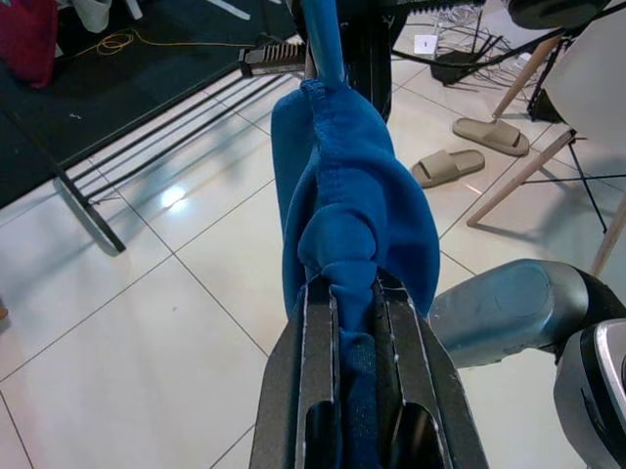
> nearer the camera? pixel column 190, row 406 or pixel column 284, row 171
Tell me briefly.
Going with pixel column 284, row 171.
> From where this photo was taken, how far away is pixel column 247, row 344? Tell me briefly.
Maybe 0.963m.
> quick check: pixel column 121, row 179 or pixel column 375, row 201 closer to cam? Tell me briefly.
Closer: pixel column 375, row 201
